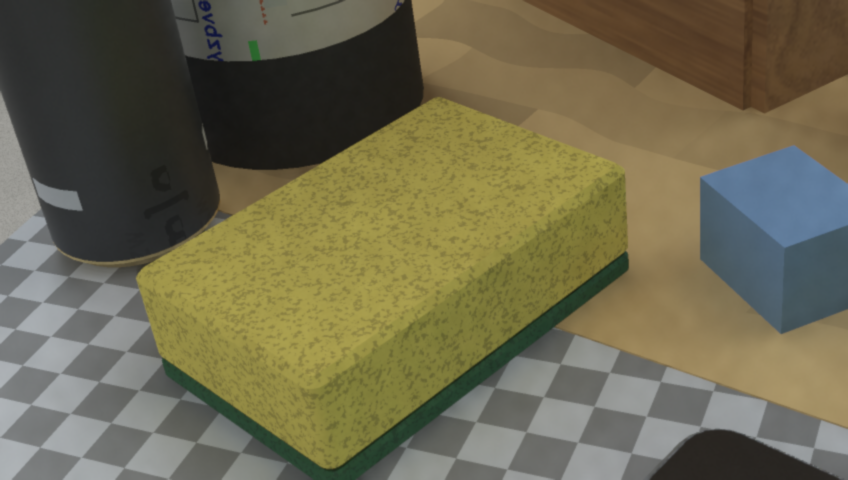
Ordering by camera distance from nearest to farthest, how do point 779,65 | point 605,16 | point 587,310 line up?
point 587,310 < point 779,65 < point 605,16

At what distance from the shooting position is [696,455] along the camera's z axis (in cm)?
28.6

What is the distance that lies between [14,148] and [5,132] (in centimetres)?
6.5

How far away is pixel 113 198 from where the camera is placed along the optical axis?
37.1 cm

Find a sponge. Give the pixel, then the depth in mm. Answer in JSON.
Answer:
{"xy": [386, 283], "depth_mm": 308}

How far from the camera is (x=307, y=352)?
29.0 cm

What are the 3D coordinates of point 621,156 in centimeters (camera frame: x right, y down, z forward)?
(6.2, -2.6, 40.6)

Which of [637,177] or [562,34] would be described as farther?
[562,34]

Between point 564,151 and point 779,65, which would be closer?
point 564,151

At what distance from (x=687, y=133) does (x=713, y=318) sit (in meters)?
0.094

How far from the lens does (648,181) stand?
15.45 inches

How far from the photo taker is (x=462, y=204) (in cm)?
33.2

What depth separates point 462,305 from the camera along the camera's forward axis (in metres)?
0.308

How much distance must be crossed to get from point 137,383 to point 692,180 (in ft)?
0.566

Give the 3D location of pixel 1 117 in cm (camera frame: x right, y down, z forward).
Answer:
(-70.1, -20.3, 215.3)

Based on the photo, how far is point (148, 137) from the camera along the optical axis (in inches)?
14.43

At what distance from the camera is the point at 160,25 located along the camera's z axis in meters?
0.360

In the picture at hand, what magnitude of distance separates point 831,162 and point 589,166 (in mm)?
93
